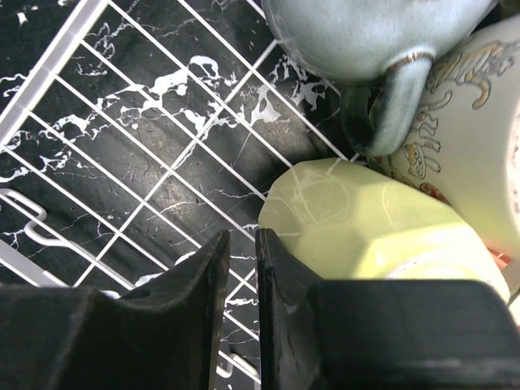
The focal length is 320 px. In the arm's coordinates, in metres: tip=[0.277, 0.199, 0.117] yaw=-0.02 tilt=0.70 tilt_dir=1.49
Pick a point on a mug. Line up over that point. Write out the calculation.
Mug: pixel (351, 42)
Going straight down, the gripper lands at: (239, 196)
Error right in the picture ≈ 0.038 m
Error up in the picture ≈ 0.079 m
Picture right, in the arm's axes = (cos(yaw), sin(yaw)) = (cos(-0.02), sin(-0.02)) = (1.000, -0.020)
Picture up, in the arm's axes = (-sin(yaw), cos(yaw)) = (0.020, 1.000)
Move = error right · picture right + error up · picture up = 0.038 · (1.000, -0.020) + 0.079 · (0.020, 1.000) = (0.040, 0.078) m
Target = tip + move = (0.277, 0.199) + (0.040, 0.078) = (0.317, 0.277) m
Length of the move = √(0.040² + 0.078²) = 0.088 m
Lined up to begin with (within 0.02 m)? 0.088 ≥ 0.02, so no
